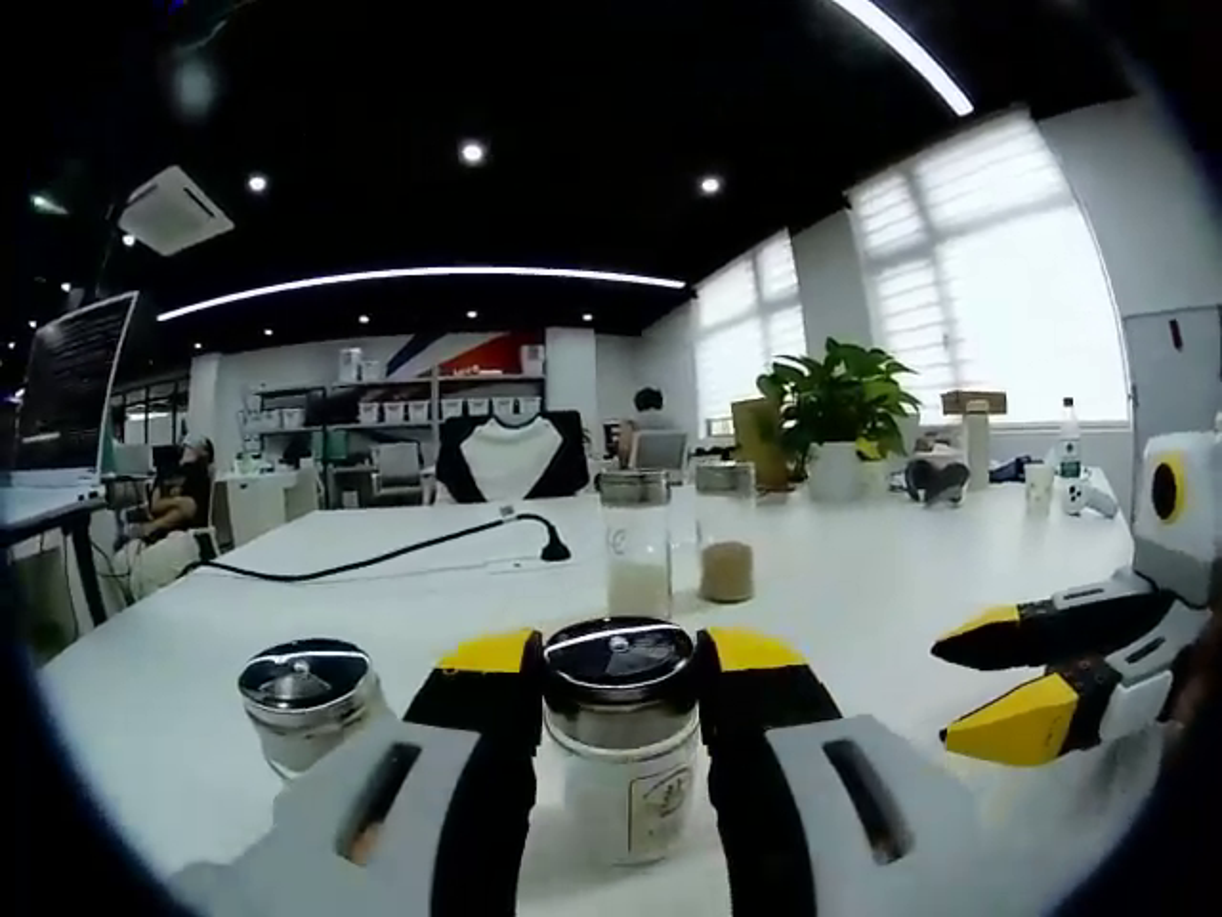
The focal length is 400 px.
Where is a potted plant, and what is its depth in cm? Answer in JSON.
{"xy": [837, 400], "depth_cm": 75.7}
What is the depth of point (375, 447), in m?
4.261
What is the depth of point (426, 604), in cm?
32.6
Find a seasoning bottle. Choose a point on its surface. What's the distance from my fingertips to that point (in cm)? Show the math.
Where the fingertips would meet: at (616, 609), depth ≈ 12.4 cm
Seasoning bottle: at (722, 482), depth ≈ 32.6 cm
Ahead = object depth - fingertip depth = 32.6 - 12.4 = 20.2 cm
Right of the fingertips ≈ 8.4 cm
Down from the fingertips ≈ -2.8 cm
Total distance = √(ahead² + right² + down²) = √(20.2² + 8.4² + (-2.8)²) = 22.1 cm
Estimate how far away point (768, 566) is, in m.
0.418
